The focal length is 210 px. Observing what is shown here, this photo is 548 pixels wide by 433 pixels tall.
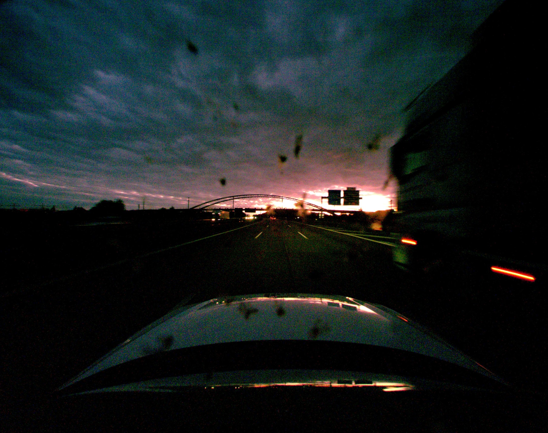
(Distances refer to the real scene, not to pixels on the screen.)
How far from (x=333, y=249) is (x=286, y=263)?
3.49 metres

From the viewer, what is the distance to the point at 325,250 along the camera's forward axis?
9279 mm

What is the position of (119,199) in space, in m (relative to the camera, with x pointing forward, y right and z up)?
(60.85, -47.07, 4.57)

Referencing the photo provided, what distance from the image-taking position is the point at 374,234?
54.0ft

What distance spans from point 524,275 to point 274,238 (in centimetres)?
1281

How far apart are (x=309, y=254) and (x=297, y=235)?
863 cm

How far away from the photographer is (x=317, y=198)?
63784 millimetres

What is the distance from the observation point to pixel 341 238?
1370 centimetres

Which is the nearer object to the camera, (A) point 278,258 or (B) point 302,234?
(A) point 278,258

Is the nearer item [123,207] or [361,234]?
[361,234]

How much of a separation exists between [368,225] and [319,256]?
16899 mm

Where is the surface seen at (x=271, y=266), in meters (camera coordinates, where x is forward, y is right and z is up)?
(6.44, -0.18, -1.58)

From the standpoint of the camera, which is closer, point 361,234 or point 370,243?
point 370,243

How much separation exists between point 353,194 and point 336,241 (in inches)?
2172

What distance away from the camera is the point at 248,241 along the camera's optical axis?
515 inches

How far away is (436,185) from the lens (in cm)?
352

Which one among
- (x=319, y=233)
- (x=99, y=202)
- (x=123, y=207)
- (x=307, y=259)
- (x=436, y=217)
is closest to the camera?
(x=436, y=217)

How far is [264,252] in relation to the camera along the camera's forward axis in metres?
8.93

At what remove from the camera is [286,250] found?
30.7 feet

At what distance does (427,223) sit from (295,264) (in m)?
3.86

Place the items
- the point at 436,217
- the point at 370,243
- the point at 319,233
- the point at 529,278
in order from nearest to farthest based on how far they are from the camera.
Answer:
the point at 529,278
the point at 436,217
the point at 370,243
the point at 319,233

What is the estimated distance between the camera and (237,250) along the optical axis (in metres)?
9.67

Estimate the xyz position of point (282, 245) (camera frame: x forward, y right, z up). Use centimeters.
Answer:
(1105, 24, -160)
